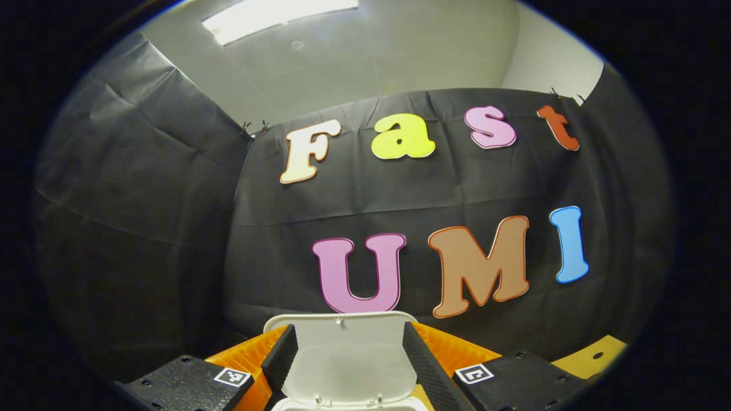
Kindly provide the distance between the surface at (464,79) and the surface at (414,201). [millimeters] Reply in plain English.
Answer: The distance from the surface at (464,79) to the surface at (414,201) is 1777 millimeters.
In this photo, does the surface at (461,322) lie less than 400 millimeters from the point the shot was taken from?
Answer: No
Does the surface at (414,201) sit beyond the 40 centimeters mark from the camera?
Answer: Yes
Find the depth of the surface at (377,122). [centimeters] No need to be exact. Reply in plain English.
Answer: The distance between the lens and the surface at (377,122) is 82 centimeters.
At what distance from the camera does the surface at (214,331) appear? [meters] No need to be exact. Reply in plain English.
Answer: The surface at (214,331) sits 0.52 meters from the camera.
